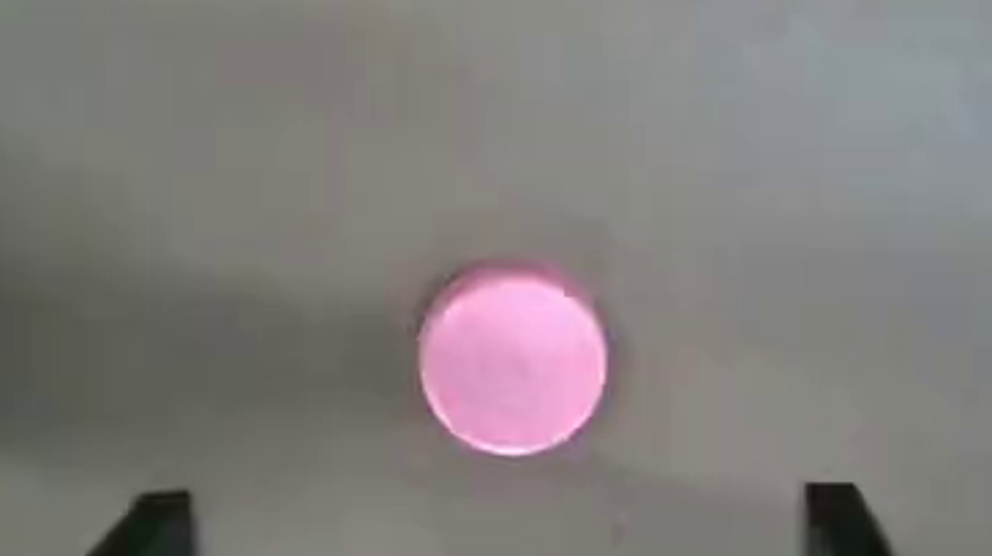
Q: fingertips to the cap under 40 millimetres? (Y/N)
A: N
